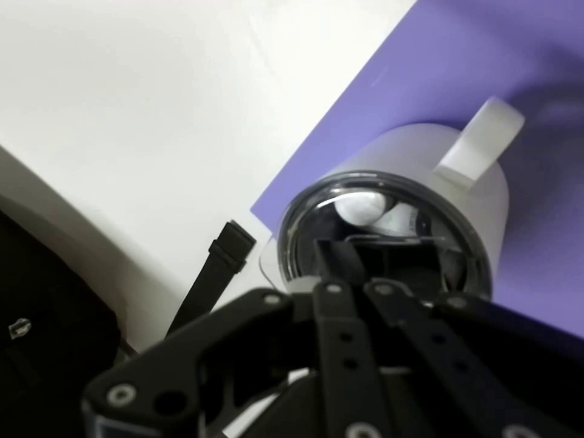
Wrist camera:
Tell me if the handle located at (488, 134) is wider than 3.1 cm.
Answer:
no
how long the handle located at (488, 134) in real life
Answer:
about 3.5 cm
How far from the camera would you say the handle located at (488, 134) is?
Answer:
about 15.7 cm
